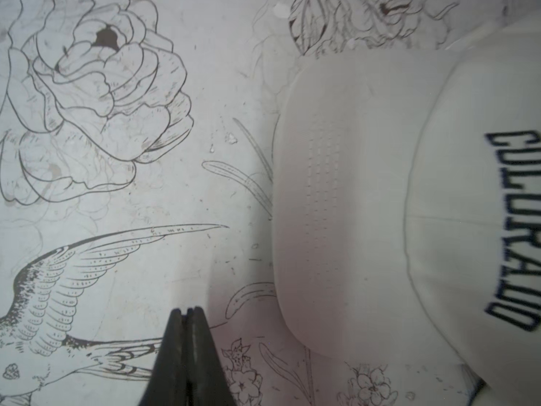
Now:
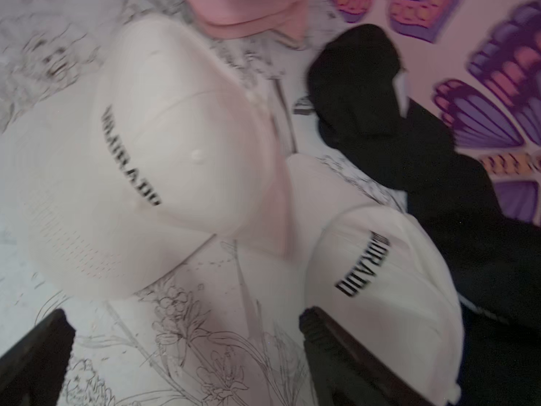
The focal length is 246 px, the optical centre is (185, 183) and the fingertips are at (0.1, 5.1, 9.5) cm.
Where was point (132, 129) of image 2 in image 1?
out of view
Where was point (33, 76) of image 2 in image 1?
[364, 0]
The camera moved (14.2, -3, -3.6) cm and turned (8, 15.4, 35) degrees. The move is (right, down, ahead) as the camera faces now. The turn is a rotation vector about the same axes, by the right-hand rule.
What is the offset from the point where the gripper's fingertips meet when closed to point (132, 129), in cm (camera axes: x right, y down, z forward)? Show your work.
In image 1: out of view, so can't triangulate
Estimated depth ≈ 15.6 cm
Right of the camera ≈ -3.4 cm
Down from the camera ≈ -3.2 cm
Offset = (right, down, depth) - fingertips = (-3.4, -3.2, 15.6) - (0.1, 5.1, 9.5) = (-3.5, -8.3, 6.1) cm
Between the fingers? no
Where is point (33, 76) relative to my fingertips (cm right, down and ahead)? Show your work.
In image 1: (364, 0)
Lens distortion: small
With the camera's turn undone = (364, 0) rotated by (-8, -15.4, -35) degrees = (171, 21)
Disparity in x = 171 - 33 = 138 px
Pixels from centre = 171 - 185 = -14 px
Depth = (focal length · move right - pixels from centre · move ahead) / disparity = (246 · 14.2 - (-14) · (-3.6)) / 138 = (3493.2 - 50.4) / 138 = 3442.8 / 138 = 24.9 cm
Right of the camera ≈ -15.4 cm
Down from the camera ≈ -10.1 cm
Offset = (right, down, depth) - fingertips = (-15.4, -10.1, 24.9) - (0.1, 5.1, 9.5) = (-15.5, -15.2, 15.4) cm
Between the fingers? no
